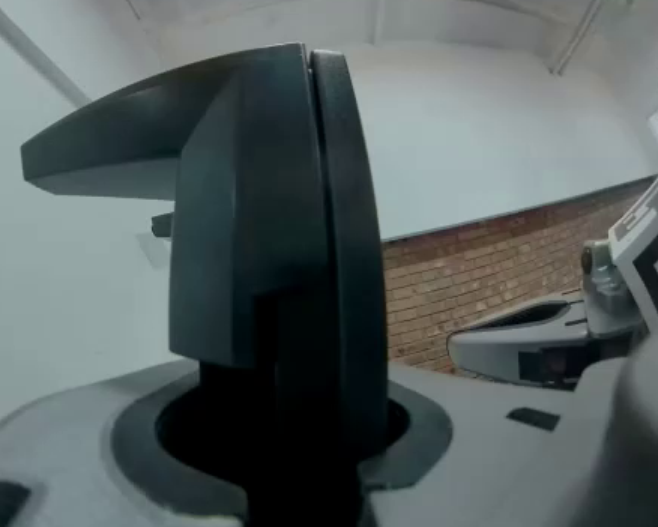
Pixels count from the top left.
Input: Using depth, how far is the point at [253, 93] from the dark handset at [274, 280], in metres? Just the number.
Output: 0.066
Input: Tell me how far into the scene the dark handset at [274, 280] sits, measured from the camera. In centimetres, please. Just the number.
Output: 6.3
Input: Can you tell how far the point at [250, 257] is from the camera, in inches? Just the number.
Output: 2.5
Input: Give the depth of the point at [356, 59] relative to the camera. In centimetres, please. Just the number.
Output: 132.2
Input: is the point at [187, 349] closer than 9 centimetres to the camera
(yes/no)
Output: yes
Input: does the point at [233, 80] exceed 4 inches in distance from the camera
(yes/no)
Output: no
